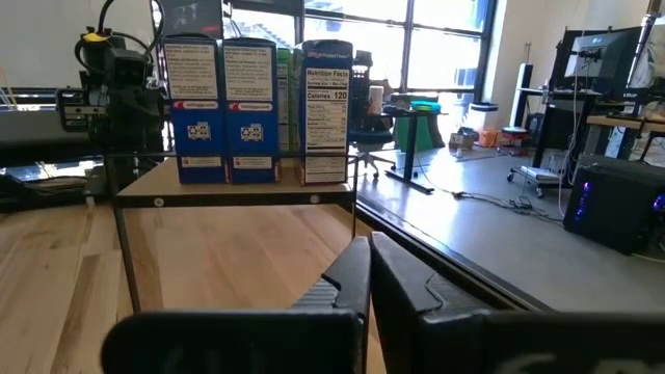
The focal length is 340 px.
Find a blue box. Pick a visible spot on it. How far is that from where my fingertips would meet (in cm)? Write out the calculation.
Where the fingertips would meet: at (371, 246), depth ≈ 10.9 cm
Blue box: at (250, 53), depth ≈ 26.7 cm
Ahead = object depth - fingertip depth = 26.7 - 10.9 = 15.8 cm
Right of the fingertips ≈ -8.0 cm
Down from the fingertips ≈ -12.6 cm
Distance = sqrt(ahead^2 + right^2 + down^2) = sqrt(15.8^2 + (-8.0)^2 + (-12.6)^2) = 21.7 cm
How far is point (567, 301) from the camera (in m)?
1.734
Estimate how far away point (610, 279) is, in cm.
193.4
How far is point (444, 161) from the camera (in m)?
4.184
